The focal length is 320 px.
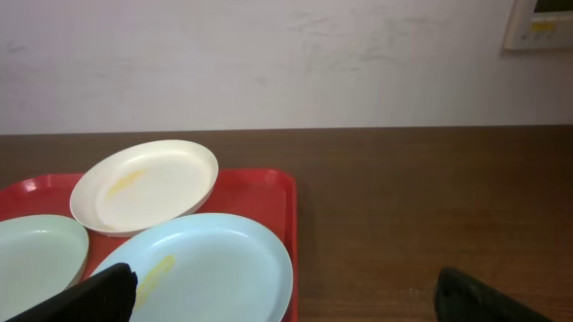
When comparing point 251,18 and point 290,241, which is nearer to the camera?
point 290,241

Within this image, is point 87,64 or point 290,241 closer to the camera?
point 290,241

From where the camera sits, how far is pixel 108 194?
424 mm

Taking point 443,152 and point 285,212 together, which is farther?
point 443,152

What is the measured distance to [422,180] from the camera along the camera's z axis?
0.447m

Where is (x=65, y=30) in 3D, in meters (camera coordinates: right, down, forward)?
(-0.398, -0.235, 0.561)

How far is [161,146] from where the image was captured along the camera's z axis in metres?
0.485

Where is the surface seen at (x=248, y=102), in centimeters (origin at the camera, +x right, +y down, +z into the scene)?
(-7.3, -11.3, 61.2)

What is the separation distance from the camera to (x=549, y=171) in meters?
0.454

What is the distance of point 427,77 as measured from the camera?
22.58 inches

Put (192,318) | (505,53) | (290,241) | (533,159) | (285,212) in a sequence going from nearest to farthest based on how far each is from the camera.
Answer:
1. (192,318)
2. (290,241)
3. (285,212)
4. (533,159)
5. (505,53)

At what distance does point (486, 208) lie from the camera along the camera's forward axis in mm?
387

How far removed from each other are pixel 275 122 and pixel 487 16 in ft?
1.321

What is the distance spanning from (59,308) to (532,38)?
686 mm

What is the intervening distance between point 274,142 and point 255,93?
0.349 ft

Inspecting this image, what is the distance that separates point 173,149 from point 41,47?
1.157ft

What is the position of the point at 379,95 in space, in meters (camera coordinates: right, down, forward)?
(0.175, -0.122, 0.595)

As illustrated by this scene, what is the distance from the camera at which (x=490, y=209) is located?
0.384 meters

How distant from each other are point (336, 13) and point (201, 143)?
0.328m

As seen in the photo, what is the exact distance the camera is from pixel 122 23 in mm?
553

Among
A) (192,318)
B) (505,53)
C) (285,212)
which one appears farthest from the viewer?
(505,53)

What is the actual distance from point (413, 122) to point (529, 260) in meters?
0.350

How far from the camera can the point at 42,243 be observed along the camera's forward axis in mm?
353
